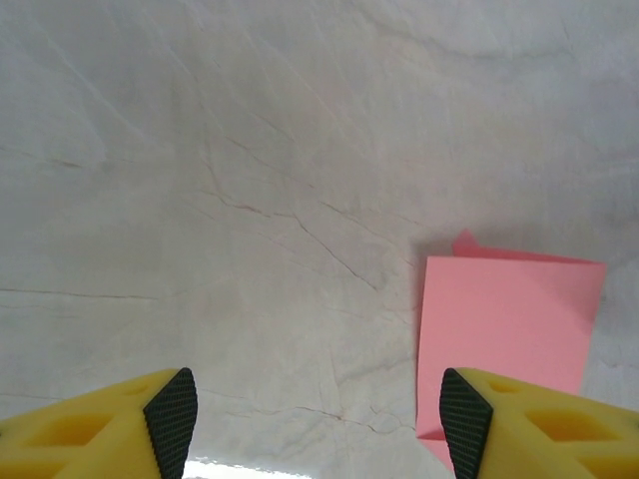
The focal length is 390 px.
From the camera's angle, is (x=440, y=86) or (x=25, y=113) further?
(x=440, y=86)

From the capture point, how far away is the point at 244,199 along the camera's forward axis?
177mm

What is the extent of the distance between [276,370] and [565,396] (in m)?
0.131

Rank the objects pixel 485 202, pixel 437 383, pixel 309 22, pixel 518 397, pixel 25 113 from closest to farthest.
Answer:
pixel 518 397, pixel 25 113, pixel 309 22, pixel 437 383, pixel 485 202

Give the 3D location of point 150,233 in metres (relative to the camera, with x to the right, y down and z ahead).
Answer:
(-0.067, -0.003, 0.160)

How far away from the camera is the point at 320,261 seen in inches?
7.61

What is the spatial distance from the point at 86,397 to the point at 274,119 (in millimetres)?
142

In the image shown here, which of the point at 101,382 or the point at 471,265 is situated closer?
the point at 101,382

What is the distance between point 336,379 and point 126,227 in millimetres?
121

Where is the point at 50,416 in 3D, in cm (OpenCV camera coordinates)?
(-4.6, 3.1, 6.8)

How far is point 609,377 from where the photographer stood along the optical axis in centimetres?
29.8

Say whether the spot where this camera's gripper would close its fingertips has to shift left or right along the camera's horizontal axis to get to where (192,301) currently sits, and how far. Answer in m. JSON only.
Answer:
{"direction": "left", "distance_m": 0.052}

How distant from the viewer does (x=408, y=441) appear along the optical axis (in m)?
0.214

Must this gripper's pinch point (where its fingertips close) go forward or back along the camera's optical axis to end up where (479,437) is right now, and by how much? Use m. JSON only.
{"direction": "back", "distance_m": 0.019}

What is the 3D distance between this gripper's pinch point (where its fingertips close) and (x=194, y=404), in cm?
3.0

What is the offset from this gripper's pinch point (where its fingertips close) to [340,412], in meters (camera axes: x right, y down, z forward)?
(0.013, 0.051, 0.104)

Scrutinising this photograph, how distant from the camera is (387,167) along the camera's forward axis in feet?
0.696

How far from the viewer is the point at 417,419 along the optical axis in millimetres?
218

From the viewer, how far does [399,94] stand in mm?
216

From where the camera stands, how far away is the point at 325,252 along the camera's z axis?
0.195 metres

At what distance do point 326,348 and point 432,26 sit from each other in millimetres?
193

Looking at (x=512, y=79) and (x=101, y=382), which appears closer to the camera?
(x=101, y=382)

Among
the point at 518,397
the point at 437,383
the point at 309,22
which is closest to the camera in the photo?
the point at 518,397

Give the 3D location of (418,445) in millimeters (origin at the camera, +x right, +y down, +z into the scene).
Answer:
(59, 115, 218)

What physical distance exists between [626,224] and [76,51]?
15.17 inches

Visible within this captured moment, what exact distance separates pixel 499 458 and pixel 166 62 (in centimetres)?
17.6

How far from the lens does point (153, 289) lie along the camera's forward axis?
160 mm
